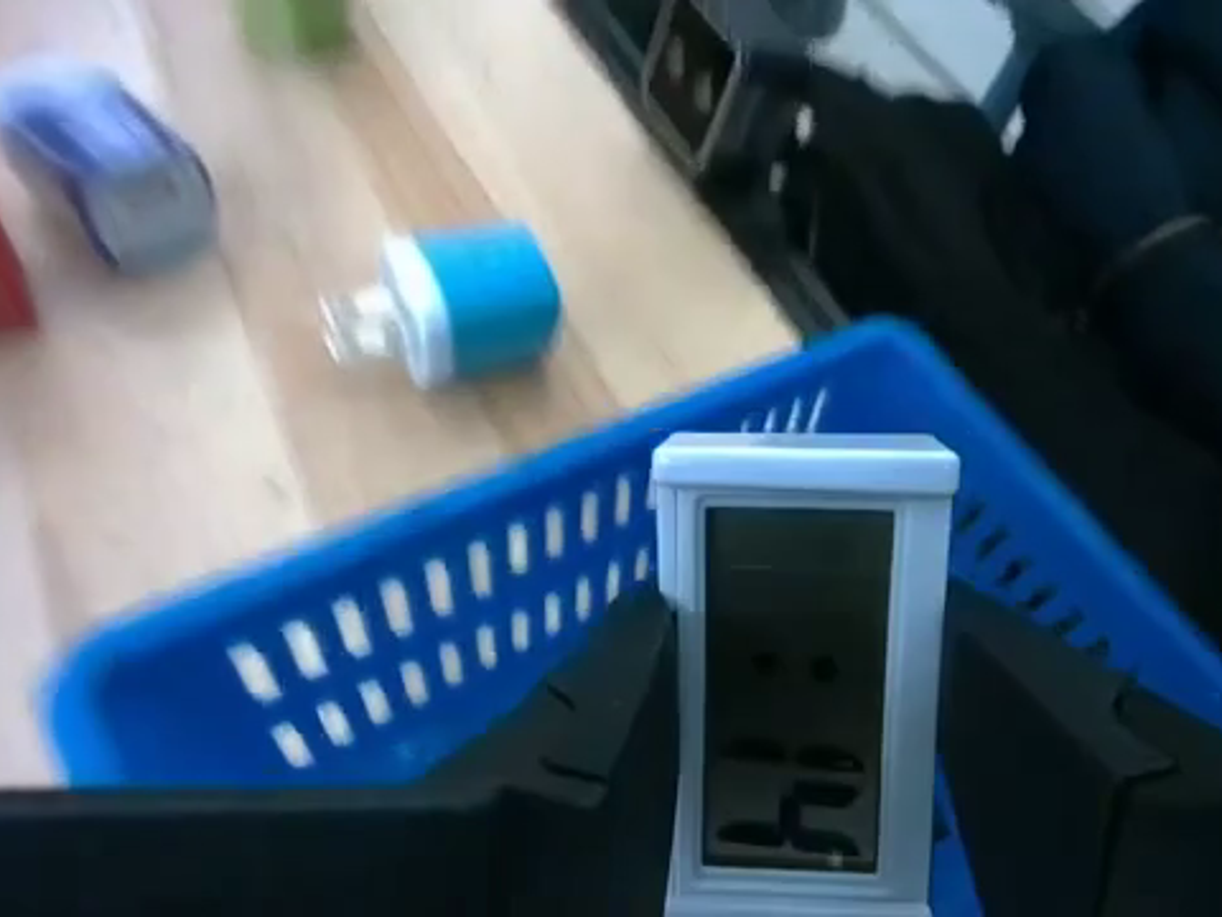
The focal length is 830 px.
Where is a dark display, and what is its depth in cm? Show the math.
Location: (795, 589)
Edge pixels: (793, 866), (799, 509)
Span in pixels = √((799 − 793)² + (866 − 509)²) = 357 px
Physical span ≈ 4.2 cm
Distance = focal length × physical span ÷ span in pixels = 830 × 4.2 ÷ 357 = 9.8 cm
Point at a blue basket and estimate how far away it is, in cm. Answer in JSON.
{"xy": [314, 673], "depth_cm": 11.9}
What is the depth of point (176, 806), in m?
0.034
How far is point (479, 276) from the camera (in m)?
0.186
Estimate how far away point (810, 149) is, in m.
0.262
